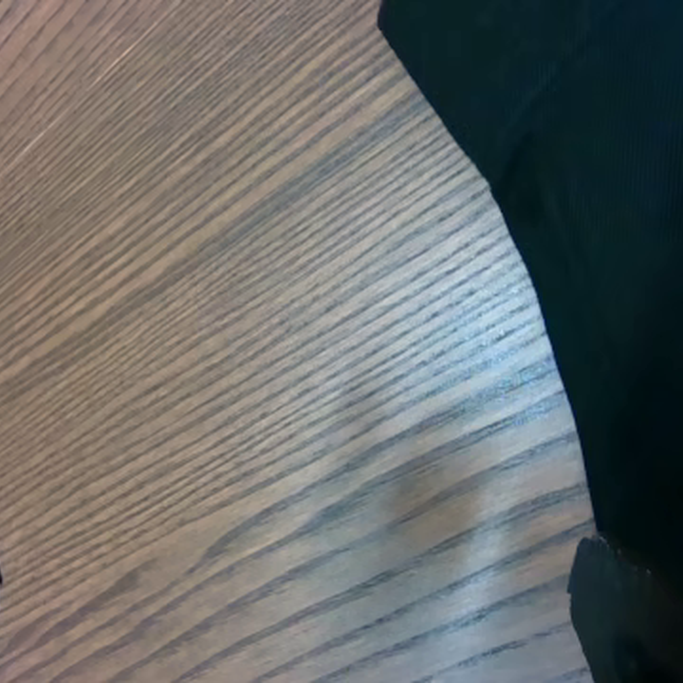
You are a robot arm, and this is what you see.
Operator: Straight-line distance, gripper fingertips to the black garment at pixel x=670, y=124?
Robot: 5.2 inches
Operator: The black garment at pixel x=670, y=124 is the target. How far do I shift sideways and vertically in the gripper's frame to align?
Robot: right by 3.5 inches / up by 2.3 inches
